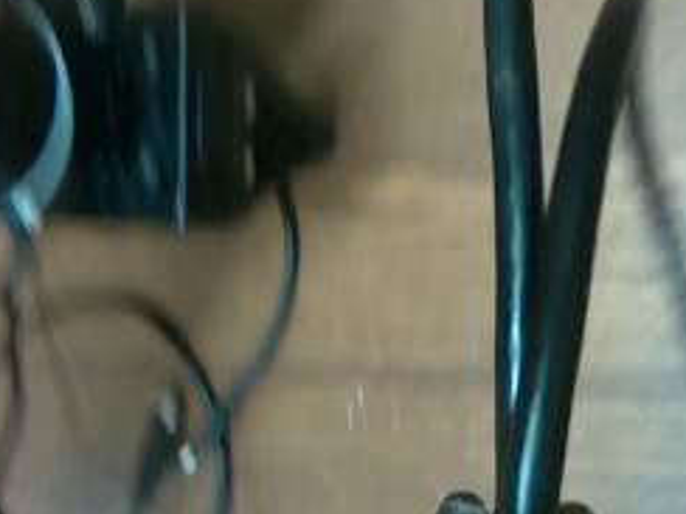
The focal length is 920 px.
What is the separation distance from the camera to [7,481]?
0.48m

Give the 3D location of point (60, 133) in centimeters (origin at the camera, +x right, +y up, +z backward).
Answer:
(-7.3, 3.4, -26.4)

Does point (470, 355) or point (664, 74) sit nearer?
point (664, 74)

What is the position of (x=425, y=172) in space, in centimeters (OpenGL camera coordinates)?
(3.2, 3.2, -34.2)

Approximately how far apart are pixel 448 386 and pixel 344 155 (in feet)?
0.32

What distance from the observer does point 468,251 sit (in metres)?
0.34

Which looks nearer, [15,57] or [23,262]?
[15,57]

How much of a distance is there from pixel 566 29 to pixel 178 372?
22.1 cm

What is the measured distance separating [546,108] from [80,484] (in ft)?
0.91

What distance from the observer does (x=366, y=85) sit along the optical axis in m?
0.35

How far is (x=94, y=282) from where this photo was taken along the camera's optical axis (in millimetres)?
439

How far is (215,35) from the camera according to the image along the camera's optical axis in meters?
0.28

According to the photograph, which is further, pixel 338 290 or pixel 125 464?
pixel 125 464

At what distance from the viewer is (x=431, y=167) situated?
1.119 feet

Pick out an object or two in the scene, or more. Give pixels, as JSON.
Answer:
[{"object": "cables", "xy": [527, 133]}]

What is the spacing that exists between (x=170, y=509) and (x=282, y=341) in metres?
0.10

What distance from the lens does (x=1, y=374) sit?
475 mm

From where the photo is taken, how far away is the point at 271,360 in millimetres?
388
